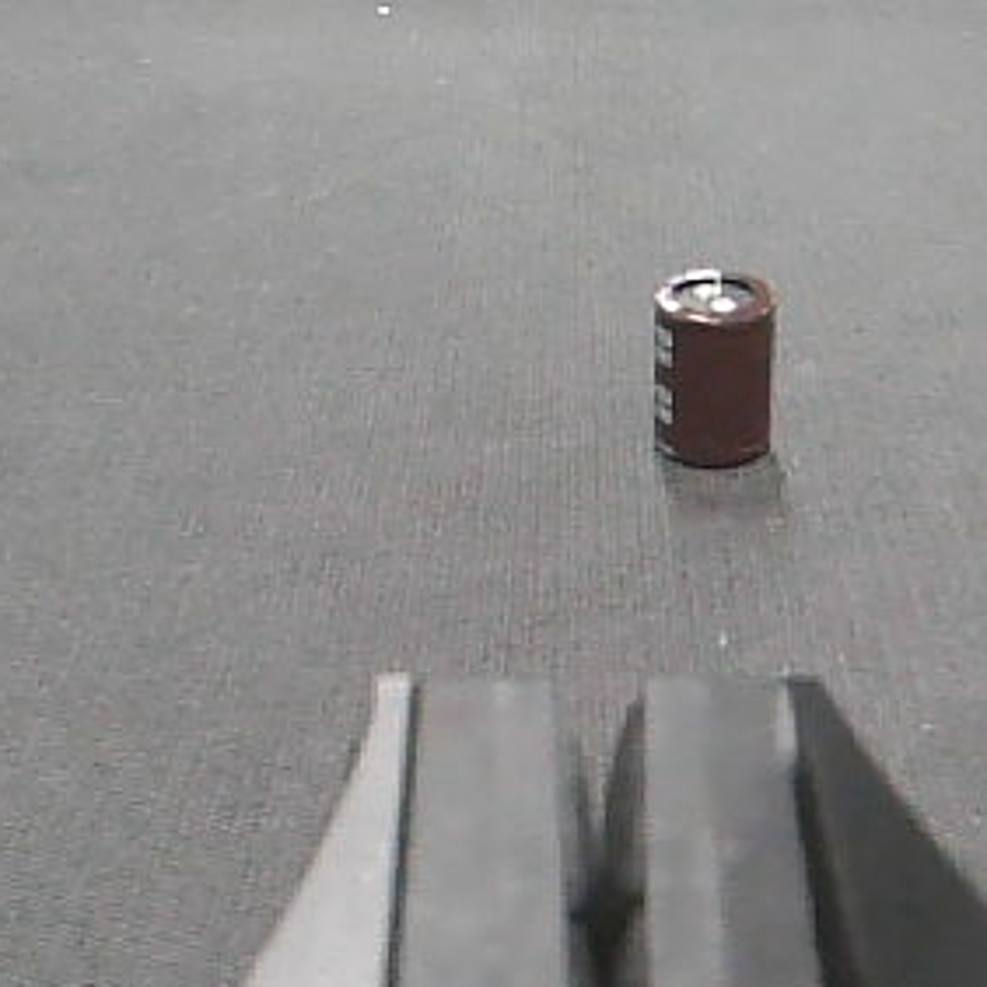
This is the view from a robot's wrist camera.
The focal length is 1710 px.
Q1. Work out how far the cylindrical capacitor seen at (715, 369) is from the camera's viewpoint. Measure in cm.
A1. approx. 42 cm

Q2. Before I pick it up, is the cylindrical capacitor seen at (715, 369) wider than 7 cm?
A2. nope

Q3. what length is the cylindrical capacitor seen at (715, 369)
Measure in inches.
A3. approx. 2 in

